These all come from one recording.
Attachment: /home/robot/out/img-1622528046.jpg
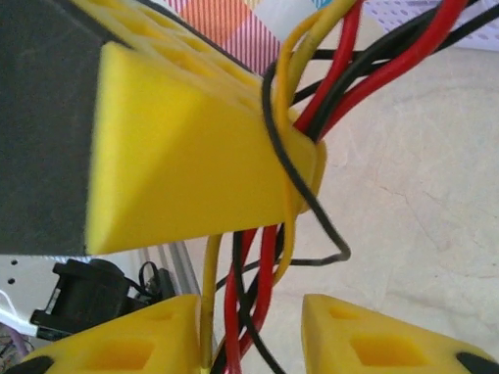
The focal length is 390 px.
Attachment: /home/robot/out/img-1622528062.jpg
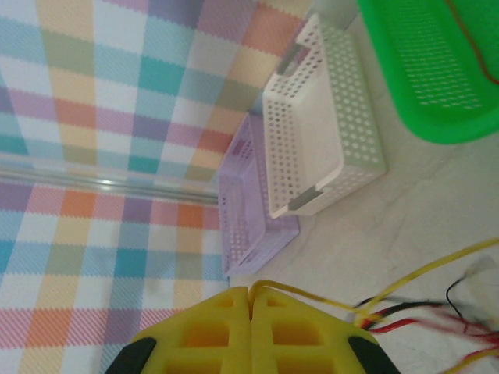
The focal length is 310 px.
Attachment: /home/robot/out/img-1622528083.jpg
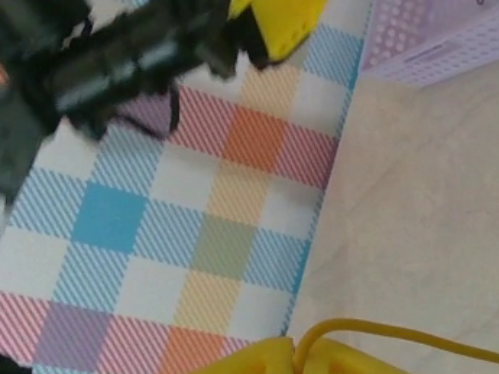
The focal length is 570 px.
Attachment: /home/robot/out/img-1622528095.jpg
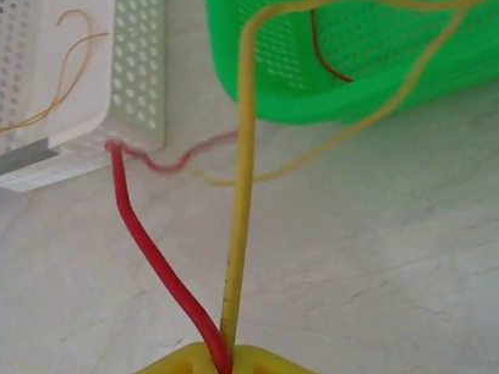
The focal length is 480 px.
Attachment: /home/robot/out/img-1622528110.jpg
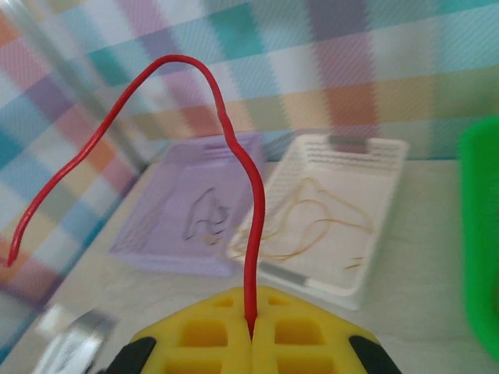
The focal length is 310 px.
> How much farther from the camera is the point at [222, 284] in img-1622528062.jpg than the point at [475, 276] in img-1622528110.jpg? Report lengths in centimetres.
65.7 cm
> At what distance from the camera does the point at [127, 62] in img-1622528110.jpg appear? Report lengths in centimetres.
68.2 cm
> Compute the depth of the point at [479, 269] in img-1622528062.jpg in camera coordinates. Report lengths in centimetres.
29.7 cm
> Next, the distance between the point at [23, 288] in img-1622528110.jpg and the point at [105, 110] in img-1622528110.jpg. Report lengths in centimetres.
47.7 cm
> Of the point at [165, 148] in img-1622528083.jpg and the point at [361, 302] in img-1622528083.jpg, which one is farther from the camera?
the point at [165, 148] in img-1622528083.jpg
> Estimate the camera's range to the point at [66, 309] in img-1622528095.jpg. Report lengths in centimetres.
42.2 cm
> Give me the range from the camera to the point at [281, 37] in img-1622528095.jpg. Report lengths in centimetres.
35.3 cm
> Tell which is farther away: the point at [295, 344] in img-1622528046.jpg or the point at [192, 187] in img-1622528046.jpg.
the point at [295, 344] in img-1622528046.jpg
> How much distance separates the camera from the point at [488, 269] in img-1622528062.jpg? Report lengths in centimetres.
28.9 cm
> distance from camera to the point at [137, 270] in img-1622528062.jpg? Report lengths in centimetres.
90.6 cm
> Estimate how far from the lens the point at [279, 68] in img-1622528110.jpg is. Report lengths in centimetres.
56.7 cm
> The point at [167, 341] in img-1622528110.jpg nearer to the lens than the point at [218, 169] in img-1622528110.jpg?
yep
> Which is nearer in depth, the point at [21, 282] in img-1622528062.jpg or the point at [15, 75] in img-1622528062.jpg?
the point at [15, 75] in img-1622528062.jpg
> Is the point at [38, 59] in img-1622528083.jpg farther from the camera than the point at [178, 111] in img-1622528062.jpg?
nope
